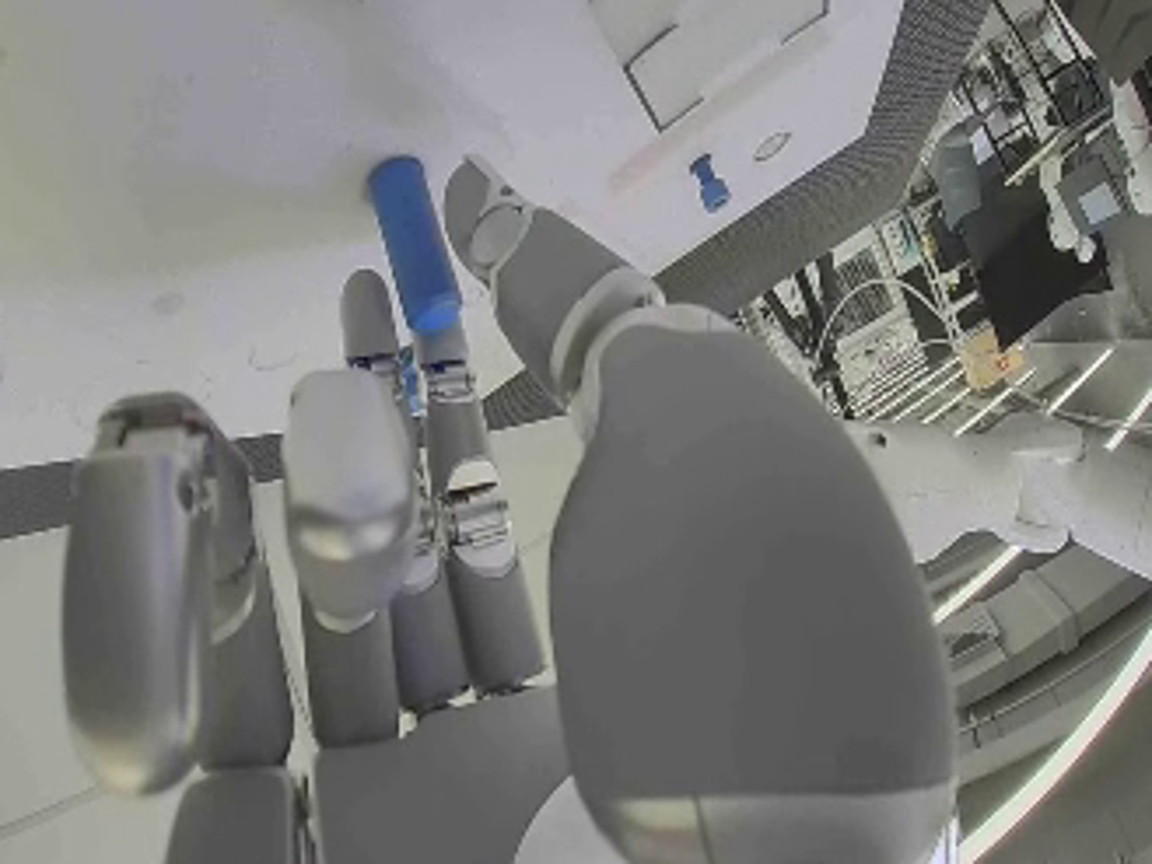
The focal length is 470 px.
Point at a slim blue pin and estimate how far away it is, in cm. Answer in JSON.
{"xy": [418, 250], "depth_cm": 11.7}
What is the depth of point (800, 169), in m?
0.276
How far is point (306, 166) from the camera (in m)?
0.116
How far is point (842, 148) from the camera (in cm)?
28.6
